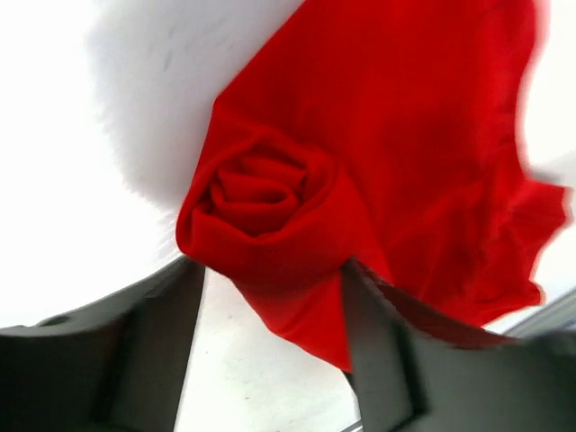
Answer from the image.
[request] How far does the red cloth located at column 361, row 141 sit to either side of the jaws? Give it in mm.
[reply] Right: 40 mm
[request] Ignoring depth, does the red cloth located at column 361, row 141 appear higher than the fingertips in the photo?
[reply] Yes
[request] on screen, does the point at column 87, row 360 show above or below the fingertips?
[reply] Below
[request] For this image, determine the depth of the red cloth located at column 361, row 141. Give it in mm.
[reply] 164 mm
